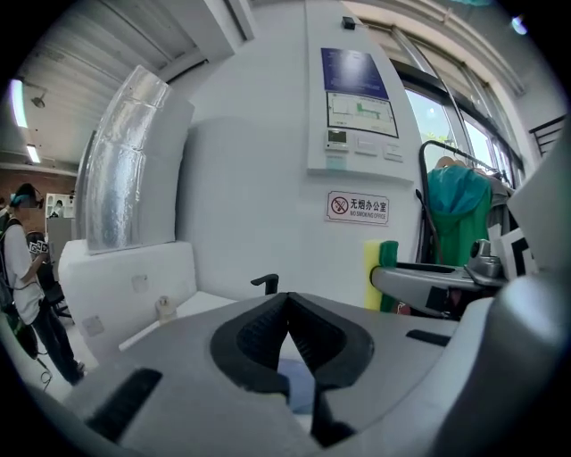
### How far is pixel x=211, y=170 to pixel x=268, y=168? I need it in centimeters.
Approx. 27.7 cm.

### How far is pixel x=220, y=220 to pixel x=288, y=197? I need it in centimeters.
Approx. 30.3 cm.

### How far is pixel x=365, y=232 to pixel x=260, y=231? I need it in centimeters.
Approx. 40.3 cm.

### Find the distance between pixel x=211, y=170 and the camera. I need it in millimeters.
Approx. 551 mm.

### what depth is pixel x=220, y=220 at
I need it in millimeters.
Approx. 544 mm.

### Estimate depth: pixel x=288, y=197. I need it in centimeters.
Approx. 50.8 cm.

